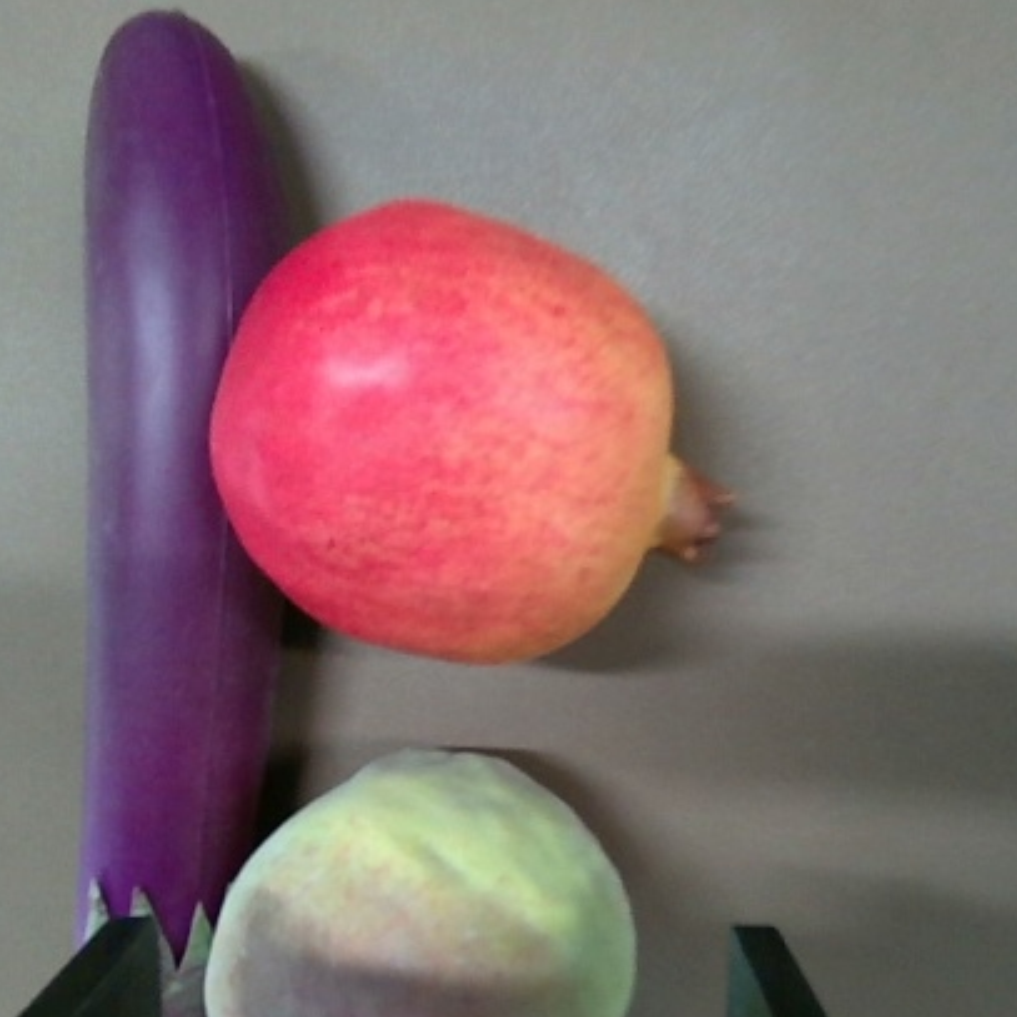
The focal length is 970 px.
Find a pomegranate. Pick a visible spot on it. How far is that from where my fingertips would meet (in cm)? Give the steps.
Where the fingertips would meet: pixel (452, 943), depth ≈ 16.4 cm
Pomegranate: pixel (451, 476), depth ≈ 13.5 cm
Ahead = object depth − fingertip depth = 13.5 − 16.4 = -2.9 cm
Right of the fingertips ≈ 0.2 cm
Down from the fingertips ≈ -7.6 cm
Straight-line distance = √(ahead² + right² + down²) = √((-2.9)² + 0.2² + (-7.6)²) = 8.1 cm
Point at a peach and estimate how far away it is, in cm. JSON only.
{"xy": [423, 960], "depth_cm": 15.3}
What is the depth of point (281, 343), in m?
0.14
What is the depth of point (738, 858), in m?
0.20
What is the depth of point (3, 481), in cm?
23.2
